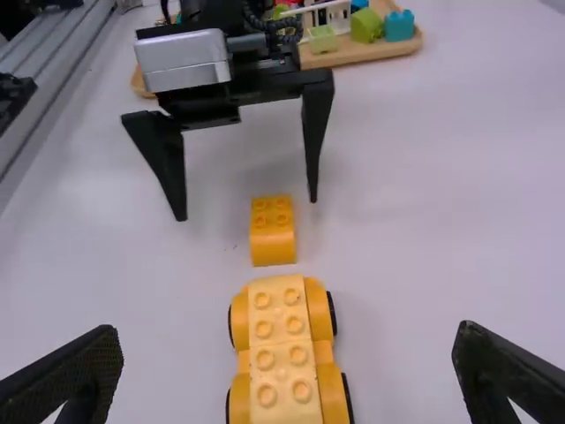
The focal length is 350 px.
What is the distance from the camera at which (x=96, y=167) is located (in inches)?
13.87

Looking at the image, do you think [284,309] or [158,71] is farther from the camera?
[284,309]

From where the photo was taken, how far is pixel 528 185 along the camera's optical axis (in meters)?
0.268

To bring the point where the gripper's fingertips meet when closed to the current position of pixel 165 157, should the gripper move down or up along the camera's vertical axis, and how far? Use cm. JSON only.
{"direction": "up", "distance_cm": 7.4}

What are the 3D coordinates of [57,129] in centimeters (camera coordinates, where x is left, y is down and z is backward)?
(27.2, -10.4, -41.3)

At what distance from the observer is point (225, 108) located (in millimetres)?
256

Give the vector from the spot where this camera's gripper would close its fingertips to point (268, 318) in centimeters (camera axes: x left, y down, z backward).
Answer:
(0.8, 1.8, -8.5)

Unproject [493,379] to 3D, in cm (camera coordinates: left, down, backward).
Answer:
(-4.7, 3.7, -7.7)

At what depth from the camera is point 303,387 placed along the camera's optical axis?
0.508 feet

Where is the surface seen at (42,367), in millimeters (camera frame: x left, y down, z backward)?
(48, 30, -69)

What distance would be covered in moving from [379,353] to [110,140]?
0.348m

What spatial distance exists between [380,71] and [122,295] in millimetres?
362

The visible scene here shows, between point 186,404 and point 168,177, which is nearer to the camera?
point 186,404

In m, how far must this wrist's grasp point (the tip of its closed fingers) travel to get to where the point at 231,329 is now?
0.104

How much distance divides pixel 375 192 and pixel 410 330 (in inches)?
4.60

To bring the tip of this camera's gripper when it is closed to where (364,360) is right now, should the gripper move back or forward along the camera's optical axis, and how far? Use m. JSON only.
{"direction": "forward", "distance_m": 0.103}

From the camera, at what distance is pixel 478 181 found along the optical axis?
0.910ft

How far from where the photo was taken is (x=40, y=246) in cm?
28.9

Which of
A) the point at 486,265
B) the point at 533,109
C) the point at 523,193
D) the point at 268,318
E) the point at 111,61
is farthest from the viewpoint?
the point at 111,61

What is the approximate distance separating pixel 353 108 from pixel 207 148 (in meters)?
0.159

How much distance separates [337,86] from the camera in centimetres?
39.8

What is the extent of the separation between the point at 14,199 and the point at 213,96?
24.3 cm

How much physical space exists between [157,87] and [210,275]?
13.5 centimetres

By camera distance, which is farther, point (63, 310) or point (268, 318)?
point (63, 310)

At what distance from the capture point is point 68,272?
0.267 m

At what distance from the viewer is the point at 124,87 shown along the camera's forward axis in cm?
46.6

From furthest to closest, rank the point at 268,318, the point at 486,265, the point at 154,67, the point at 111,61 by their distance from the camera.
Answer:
the point at 111,61 > the point at 486,265 > the point at 268,318 > the point at 154,67
